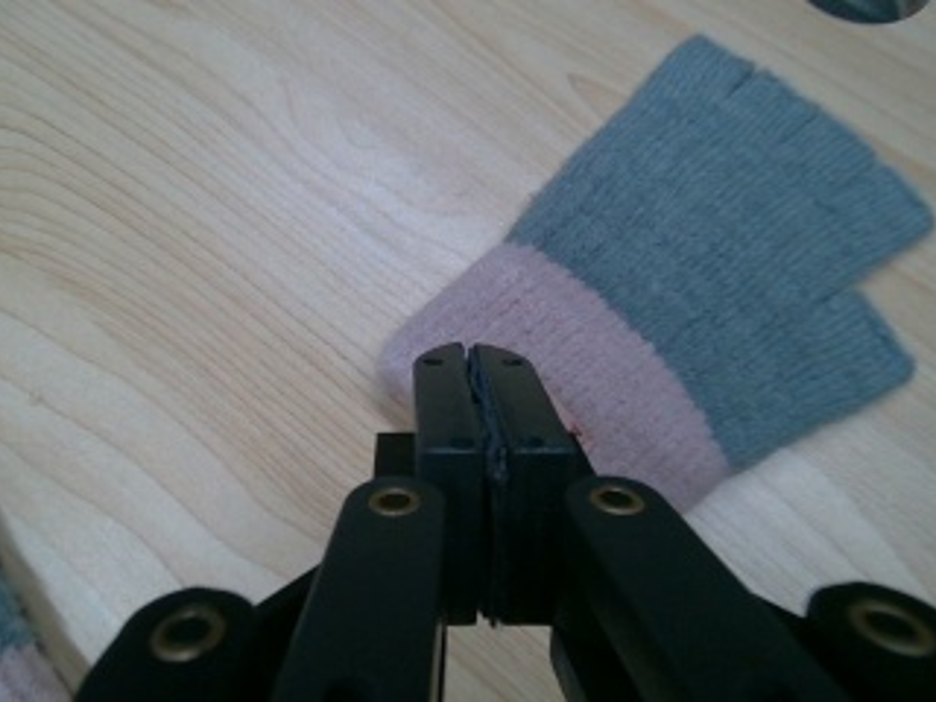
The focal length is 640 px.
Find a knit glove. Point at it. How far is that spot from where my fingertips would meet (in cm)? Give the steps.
Where the fingertips would meet: at (464, 387), depth ≈ 11.2 cm
Knit glove: at (680, 261), depth ≈ 17.1 cm
Ahead = object depth - fingertip depth = 17.1 - 11.2 = 5.9 cm
Right of the fingertips ≈ 6.3 cm
Down from the fingertips ≈ -3.0 cm
Distance = √(ahead² + right² + down²) = √(5.9² + 6.3² + (-3.0)²) = 9.1 cm
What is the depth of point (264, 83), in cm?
20.7
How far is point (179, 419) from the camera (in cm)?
17.2
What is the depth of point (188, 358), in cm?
17.8
